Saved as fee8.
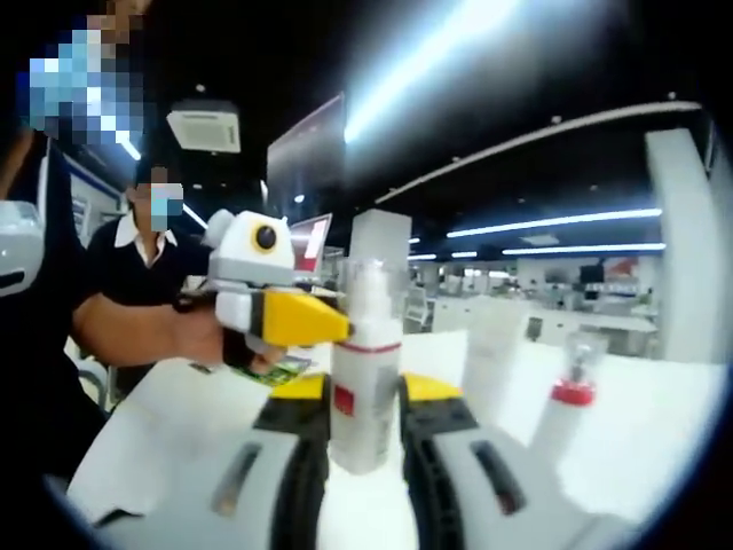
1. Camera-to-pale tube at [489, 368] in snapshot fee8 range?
Around 0.17 metres.
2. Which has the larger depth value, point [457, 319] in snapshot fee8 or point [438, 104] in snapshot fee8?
My answer is point [457, 319] in snapshot fee8.
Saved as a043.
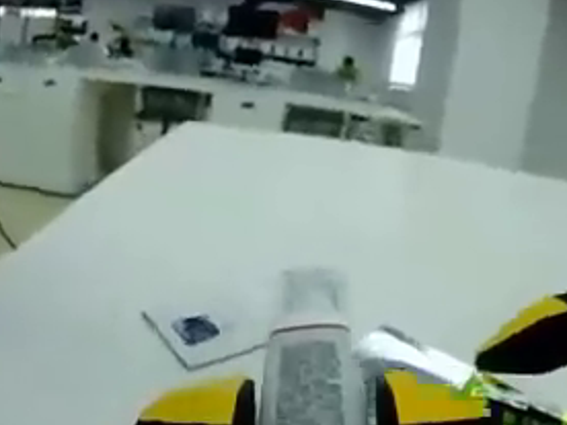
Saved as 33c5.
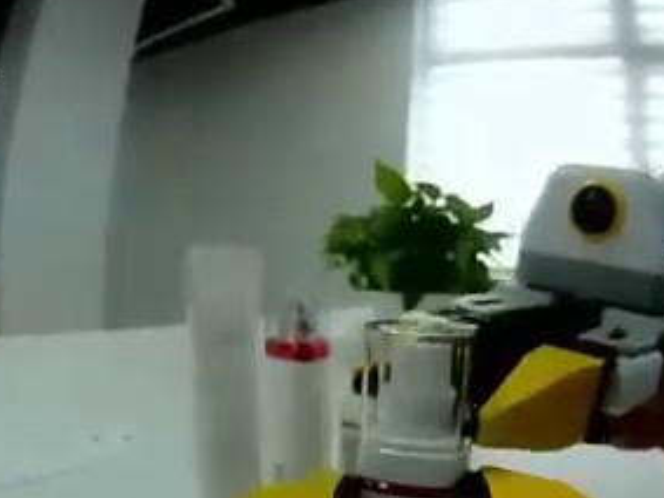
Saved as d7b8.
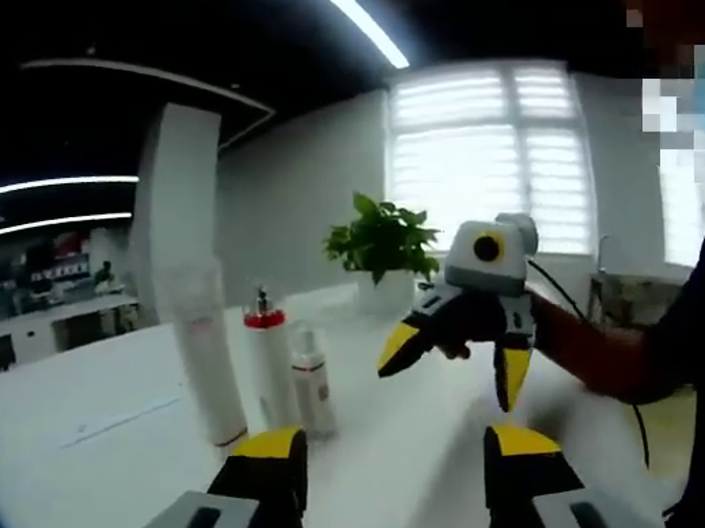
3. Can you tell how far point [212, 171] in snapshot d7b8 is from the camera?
It's about 2.62 metres away.
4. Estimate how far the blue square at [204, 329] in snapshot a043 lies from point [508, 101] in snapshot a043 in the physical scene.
That's roughly 2.95 metres.
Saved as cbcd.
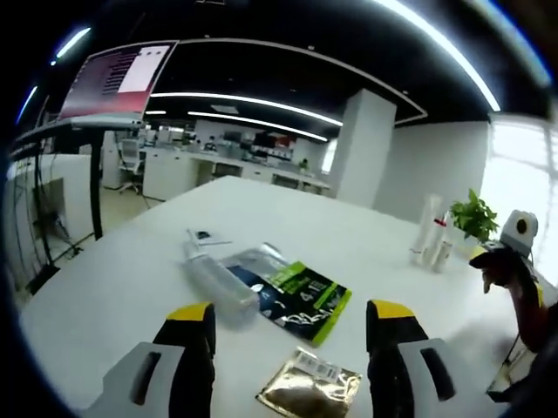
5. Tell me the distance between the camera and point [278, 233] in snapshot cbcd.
Its depth is about 0.37 metres.
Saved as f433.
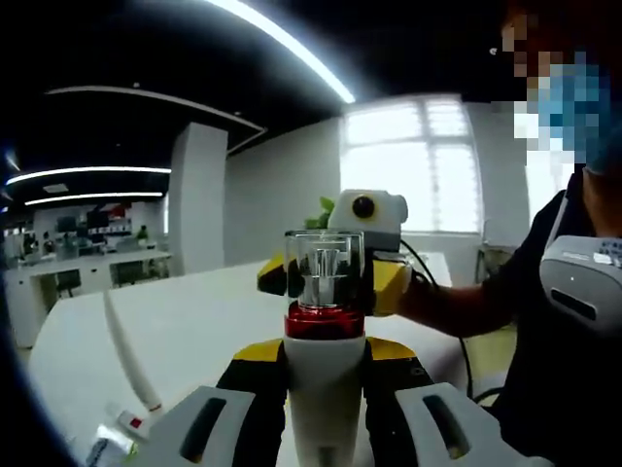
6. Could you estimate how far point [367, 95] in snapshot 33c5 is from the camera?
Roughly 2.74 metres.
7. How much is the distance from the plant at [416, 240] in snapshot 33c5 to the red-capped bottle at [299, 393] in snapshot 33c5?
Around 0.65 metres.
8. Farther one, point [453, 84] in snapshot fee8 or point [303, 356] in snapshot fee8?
I think point [453, 84] in snapshot fee8.
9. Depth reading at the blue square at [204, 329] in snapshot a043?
Approximately 0.25 metres.
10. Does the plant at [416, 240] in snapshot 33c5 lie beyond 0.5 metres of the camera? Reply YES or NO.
YES
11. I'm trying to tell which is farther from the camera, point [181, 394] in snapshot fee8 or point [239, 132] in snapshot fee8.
Probably point [239, 132] in snapshot fee8.
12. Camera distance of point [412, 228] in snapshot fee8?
It's 6.24 metres away.
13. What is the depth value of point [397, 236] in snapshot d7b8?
About 0.88 metres from the camera.
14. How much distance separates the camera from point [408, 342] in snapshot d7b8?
Looks like 0.21 metres.
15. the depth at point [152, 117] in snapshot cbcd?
3.87 metres or so.
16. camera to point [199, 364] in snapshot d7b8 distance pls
Close to 0.20 metres.
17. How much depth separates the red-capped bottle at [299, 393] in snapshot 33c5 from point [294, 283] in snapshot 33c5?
Just about 2.59 metres.
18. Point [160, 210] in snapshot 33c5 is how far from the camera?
The camera is 3.54 metres from point [160, 210] in snapshot 33c5.
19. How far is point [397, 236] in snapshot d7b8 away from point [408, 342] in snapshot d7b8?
Somewhere around 0.69 metres.
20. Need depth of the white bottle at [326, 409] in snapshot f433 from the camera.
Roughly 0.08 metres from the viewpoint.
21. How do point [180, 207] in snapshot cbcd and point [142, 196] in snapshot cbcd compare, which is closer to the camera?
point [180, 207] in snapshot cbcd
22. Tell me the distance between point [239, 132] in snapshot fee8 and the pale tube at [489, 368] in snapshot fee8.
That's roughly 3.14 metres.
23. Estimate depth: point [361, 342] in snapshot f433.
It's roughly 0.09 metres from the lens.
